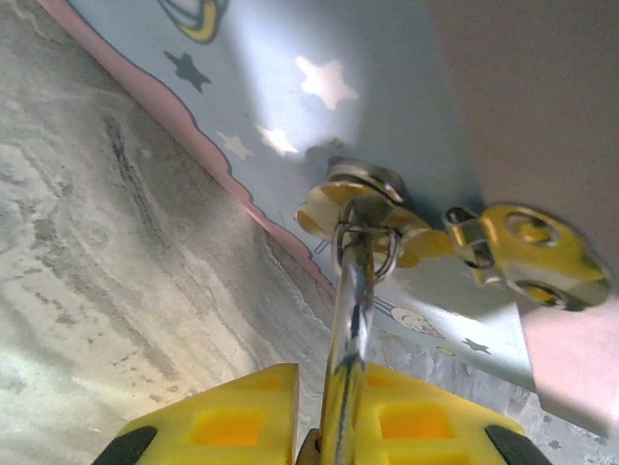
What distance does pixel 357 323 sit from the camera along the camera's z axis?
0.06 metres

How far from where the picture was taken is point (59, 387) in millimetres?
74

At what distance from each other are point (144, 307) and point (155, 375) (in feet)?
0.06

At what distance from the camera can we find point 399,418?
0.230 feet

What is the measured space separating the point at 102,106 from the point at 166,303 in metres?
0.04

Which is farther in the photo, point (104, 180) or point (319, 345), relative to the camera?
point (319, 345)

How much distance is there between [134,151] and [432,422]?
7.1cm

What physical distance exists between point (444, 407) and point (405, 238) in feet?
0.10

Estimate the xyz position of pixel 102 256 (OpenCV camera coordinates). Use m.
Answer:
(-0.038, 0.004, 0.075)

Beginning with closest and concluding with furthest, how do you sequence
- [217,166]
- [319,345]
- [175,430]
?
[175,430]
[217,166]
[319,345]

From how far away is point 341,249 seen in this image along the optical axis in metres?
0.07

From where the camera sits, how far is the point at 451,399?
71 mm

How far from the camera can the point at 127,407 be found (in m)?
0.09

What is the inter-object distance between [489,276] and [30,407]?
0.08 meters

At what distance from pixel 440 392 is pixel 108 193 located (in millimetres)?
69

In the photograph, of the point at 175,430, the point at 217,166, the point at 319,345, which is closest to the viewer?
the point at 175,430

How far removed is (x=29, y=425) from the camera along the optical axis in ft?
0.24

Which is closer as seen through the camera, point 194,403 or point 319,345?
point 194,403

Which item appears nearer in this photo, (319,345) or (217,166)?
(217,166)

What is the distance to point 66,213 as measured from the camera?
0.225 ft

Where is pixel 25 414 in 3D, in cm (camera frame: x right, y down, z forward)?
(-5.0, 3.2, 7.1)

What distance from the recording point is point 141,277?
82mm

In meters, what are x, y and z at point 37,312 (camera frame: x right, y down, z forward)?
(-0.046, 0.014, 0.069)
